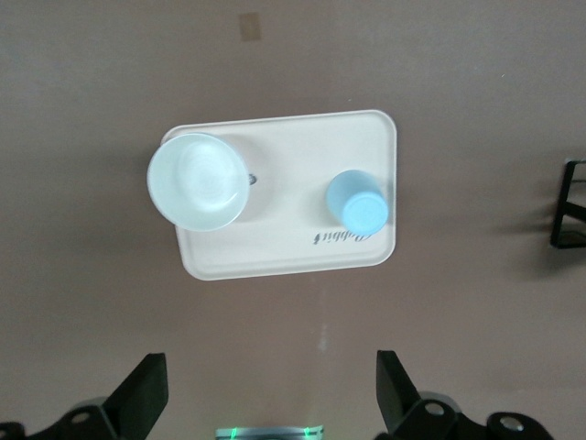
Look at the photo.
How distant is the white bowl at (x=197, y=181) from the surface at (x=430, y=16)?
(A) 16.4 cm (B) 75.4 cm (C) 35.2 cm
C
distance camera the white bowl at (x=197, y=181)
(A) 46.1 cm (B) 90.0 cm
A
please estimate depth for the surface at (x=554, y=86)
(A) 69.3 cm (B) 30.4 cm (C) 45.9 cm
C
So how far away from us is the surface at (x=334, y=127) in this picture?
(A) 79.6 cm (B) 137.1 cm (C) 236.2 cm (D) 46.2 cm
D
From this vantage point, how far off is the surface at (x=412, y=191)?
(A) 280.9 cm (B) 157.9 cm (C) 88.7 cm (D) 49.9 cm
D
Tell me which of the surface at (x=183, y=340) and the surface at (x=244, y=172) is more distant from the lens.
(A) the surface at (x=183, y=340) (B) the surface at (x=244, y=172)
A
distance from camera to the surface at (x=282, y=238)?
(A) 51.1 cm (B) 32.8 cm (C) 79.7 cm (D) 21.0 cm
A
So how far away from us is the surface at (x=430, y=16) in this picture?
(A) 42.5 cm (B) 22.7 cm (C) 12.2 cm (D) 79.3 cm
A
